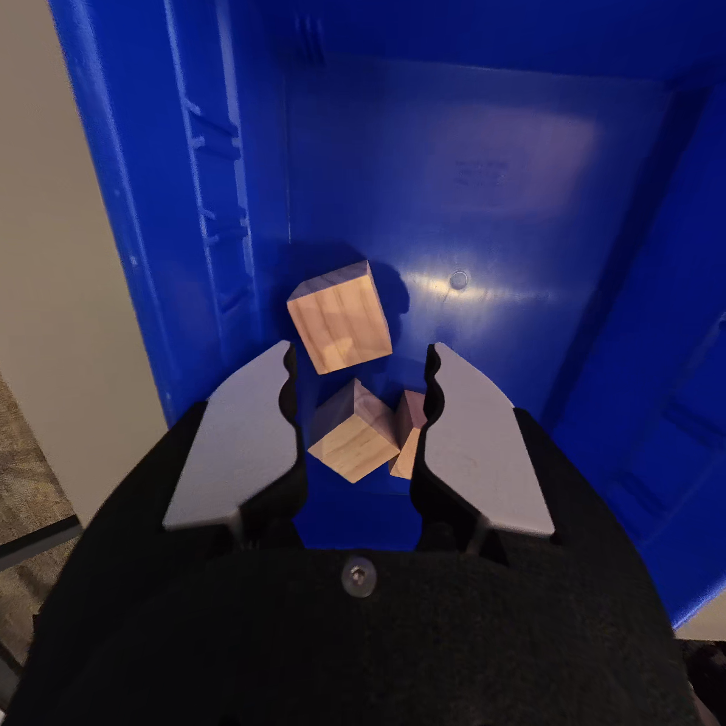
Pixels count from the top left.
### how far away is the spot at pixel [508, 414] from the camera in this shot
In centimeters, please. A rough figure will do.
9 cm.

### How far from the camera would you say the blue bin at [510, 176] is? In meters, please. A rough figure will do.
0.14 m.

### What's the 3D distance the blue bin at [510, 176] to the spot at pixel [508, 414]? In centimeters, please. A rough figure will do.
12 cm.

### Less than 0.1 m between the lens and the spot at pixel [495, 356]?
No.

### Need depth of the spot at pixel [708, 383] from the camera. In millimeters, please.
131 mm.

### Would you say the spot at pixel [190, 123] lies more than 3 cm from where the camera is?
Yes.

